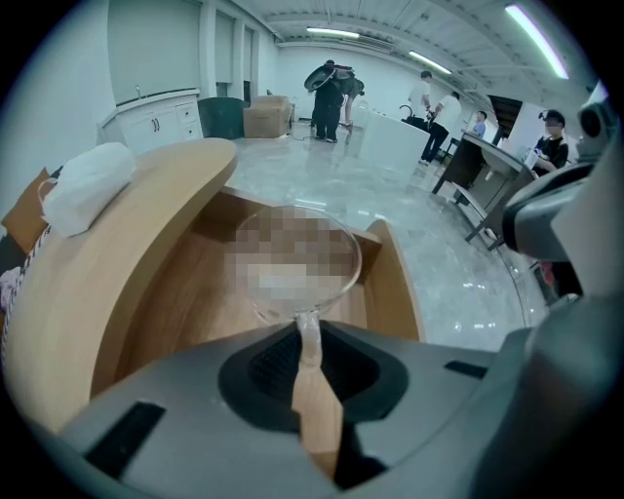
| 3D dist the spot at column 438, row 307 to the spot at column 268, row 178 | 130.7cm |
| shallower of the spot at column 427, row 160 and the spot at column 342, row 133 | the spot at column 427, row 160 |
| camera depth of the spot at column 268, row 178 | 102.5cm |
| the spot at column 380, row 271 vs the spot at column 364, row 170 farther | the spot at column 364, row 170 |
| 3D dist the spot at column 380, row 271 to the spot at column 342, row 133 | 385.8cm |
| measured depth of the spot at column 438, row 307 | 52.9cm |
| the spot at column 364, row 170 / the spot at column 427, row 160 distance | 207.2cm |
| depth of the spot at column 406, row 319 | 14.2cm |
